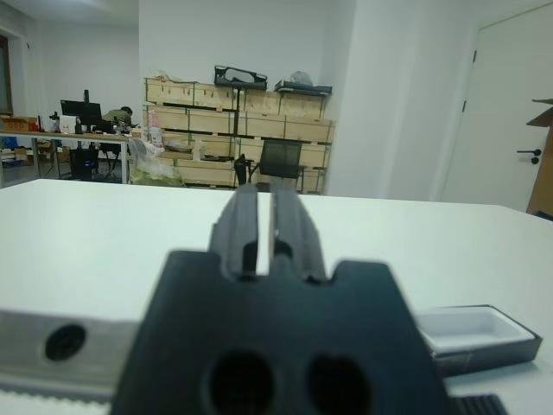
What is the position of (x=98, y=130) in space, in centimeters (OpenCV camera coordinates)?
(-175.8, -83.9, 274.2)

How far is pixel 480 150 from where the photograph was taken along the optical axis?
94.48 inches

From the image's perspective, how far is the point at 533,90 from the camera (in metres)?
1.959

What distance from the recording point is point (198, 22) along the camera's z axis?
108.60 inches

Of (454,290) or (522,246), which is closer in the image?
(454,290)

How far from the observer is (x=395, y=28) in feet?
7.836

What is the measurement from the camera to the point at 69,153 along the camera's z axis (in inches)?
116.12

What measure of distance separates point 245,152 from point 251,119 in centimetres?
33.3

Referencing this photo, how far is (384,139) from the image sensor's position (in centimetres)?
262.5

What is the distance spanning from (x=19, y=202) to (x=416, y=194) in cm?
319.4

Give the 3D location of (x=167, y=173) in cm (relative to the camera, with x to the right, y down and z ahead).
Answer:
(-79.3, -29.9, 214.8)

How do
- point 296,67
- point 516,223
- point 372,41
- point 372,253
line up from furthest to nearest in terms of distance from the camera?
point 296,67, point 372,41, point 516,223, point 372,253

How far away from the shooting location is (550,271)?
35.6cm

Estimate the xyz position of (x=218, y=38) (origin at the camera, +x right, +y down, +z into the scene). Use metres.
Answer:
(-0.476, -1.884, 2.814)

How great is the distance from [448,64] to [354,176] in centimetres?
142.4

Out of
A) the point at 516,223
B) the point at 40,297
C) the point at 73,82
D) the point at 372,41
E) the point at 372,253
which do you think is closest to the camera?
the point at 40,297

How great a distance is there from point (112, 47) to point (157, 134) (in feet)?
7.284

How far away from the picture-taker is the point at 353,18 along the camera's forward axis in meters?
2.338

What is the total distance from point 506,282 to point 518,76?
2841mm

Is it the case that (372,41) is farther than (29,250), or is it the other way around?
(372,41)

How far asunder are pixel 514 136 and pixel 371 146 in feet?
3.751

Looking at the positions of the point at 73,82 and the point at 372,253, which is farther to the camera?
the point at 73,82

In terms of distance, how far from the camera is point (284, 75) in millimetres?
2965
